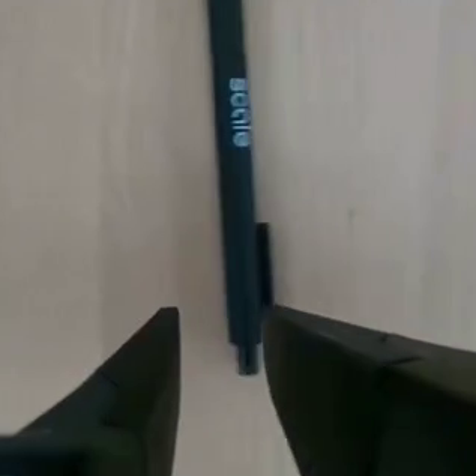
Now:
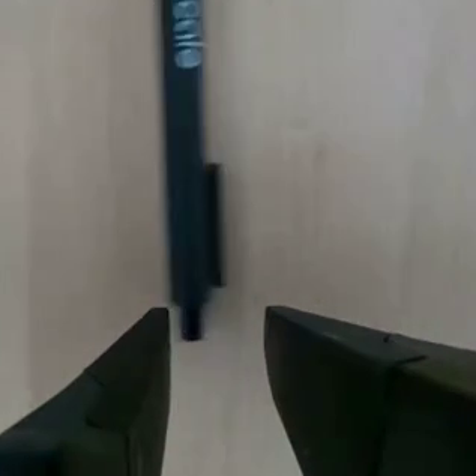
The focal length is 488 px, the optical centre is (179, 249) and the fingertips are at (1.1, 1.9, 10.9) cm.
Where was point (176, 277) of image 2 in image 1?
[232, 320]
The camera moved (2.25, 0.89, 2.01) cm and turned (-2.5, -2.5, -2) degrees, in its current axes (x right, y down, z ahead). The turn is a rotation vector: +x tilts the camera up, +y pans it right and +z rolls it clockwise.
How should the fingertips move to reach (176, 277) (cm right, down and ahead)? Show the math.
In image 1: (232, 320)
Lens distortion: small
Without the rotation = (232, 320) rotated by (2.5, 2.5, 2) degrees = (251, 301)
Shift in x = 251 - 176 = 75 px
Pixels from centre = 251 - 179 = 72 px
Depth = (focal length * move right - pixels from centre * move ahead) / shift = (488 * 2.25 - 72 * 2.01) / 75 = (1098 - 144.72) / 75 = 953.28 / 75 = 12.7 cm
Right of the camera = (x - centre x) * depth / focal length = (176 - 179) * 12.7 / 488 = -0.1 cm
Down from the camera = (y - centre y) * depth / focal length = (277 - 249) * 12.7 / 488 = 0.7 cm
Offset = (right, down, depth) - fingertips = (-0.1, 0.7, 12.7) - (1.1, 1.9, 10.9) = (-1.2, -1.2, 1.8) cm
If I closed now, would that point be between the fingertips? no
